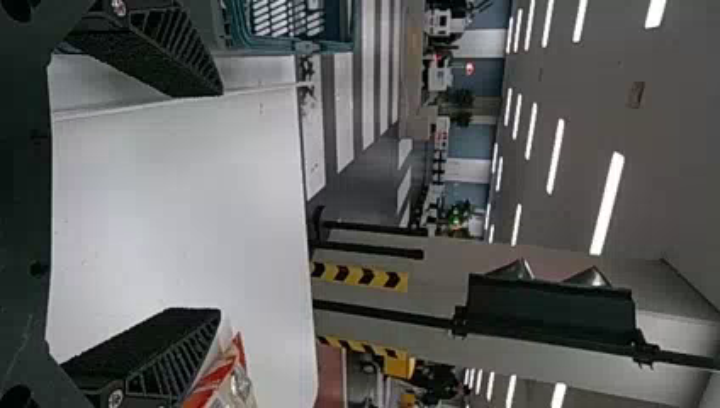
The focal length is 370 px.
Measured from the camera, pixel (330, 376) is 146.1 inches away.
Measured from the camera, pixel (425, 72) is 343.9 inches away.
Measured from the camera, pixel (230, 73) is 20.0 inches away.
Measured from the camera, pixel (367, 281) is 106.3 inches away.
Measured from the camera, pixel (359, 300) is 109.6 inches away.
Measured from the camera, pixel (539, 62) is 313.5 inches away.
